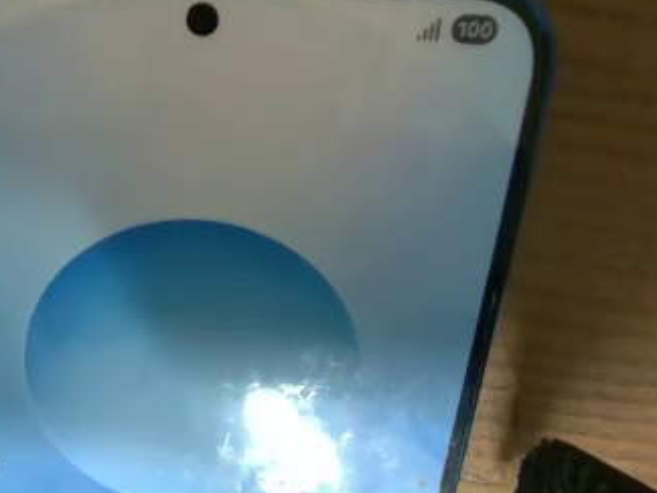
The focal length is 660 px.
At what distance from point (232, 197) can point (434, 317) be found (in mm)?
31

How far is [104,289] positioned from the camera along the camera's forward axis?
0.257 feet

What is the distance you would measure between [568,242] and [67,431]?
0.236 ft

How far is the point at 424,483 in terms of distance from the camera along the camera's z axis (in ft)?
0.323

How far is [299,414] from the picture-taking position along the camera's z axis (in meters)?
0.090

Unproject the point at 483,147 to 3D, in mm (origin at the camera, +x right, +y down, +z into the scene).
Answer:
(17, -11, 79)

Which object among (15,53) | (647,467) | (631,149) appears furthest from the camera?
(647,467)

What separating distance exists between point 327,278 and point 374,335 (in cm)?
1.1

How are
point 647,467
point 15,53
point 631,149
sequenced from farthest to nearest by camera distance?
point 647,467 > point 631,149 > point 15,53

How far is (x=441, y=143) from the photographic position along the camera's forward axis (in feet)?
0.257

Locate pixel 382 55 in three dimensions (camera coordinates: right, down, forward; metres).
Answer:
(0.005, -0.021, 0.073)

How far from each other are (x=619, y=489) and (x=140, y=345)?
0.197ft

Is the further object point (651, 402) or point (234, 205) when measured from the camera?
point (651, 402)

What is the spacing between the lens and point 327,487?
9.5cm

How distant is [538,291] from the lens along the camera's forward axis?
9.7cm

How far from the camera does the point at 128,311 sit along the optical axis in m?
0.080

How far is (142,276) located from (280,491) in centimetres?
3.8

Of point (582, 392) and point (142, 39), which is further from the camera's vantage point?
point (582, 392)

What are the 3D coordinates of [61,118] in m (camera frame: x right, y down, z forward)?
(-0.030, -0.014, 0.070)

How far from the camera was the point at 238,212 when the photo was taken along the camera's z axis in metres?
0.077

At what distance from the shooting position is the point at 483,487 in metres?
0.110
